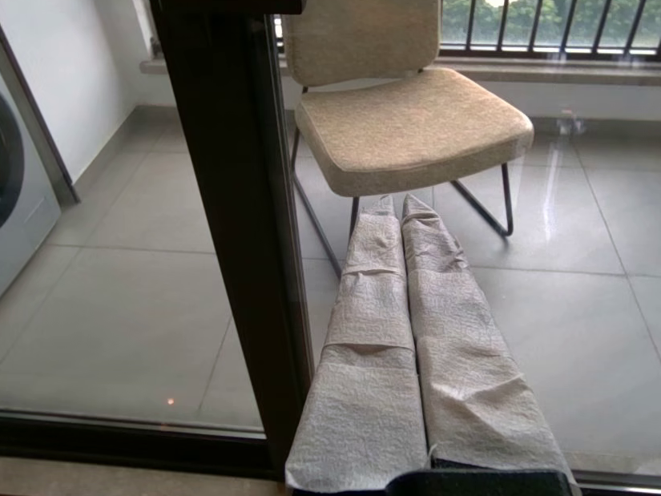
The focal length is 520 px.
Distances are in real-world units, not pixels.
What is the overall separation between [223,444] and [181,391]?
27.0 cm

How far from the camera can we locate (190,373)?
1.396 metres

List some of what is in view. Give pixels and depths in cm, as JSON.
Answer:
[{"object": "chair", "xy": [393, 101], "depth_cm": 160.9}]

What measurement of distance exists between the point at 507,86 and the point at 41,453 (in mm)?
1883

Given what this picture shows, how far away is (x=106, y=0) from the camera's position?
200.5 cm

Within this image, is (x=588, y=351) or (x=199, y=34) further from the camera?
(x=588, y=351)

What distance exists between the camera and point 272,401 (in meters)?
0.909

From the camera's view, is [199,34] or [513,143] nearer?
[199,34]

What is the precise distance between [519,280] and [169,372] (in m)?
1.022

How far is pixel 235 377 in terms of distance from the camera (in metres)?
1.371

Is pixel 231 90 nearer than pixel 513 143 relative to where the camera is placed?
Yes

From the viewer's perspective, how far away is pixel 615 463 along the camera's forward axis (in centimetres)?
114.3

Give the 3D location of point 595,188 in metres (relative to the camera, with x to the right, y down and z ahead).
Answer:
(0.934, -0.205, 1.790)

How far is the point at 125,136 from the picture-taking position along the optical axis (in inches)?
84.23

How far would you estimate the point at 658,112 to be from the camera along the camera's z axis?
197.4 centimetres

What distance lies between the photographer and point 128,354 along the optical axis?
1.452 meters

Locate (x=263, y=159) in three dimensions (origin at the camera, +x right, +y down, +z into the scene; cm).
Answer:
(-7.0, -9.4, 57.1)

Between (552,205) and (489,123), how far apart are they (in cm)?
47.5
